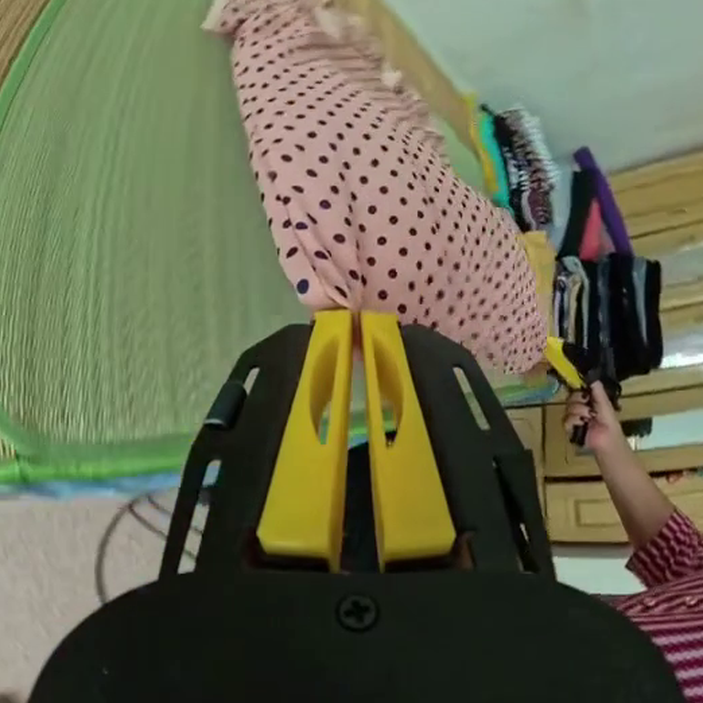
What depth would a depth sensor at the camera report for the spot at [222, 283] (cm)?
29.3 cm

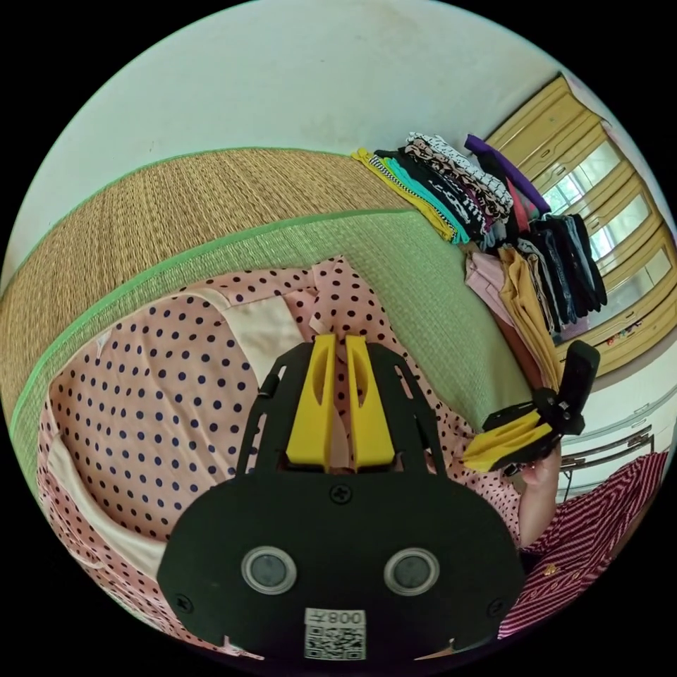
What depth would a depth sensor at the camera report for the spot at [325, 211] (cm)?
27.9 cm

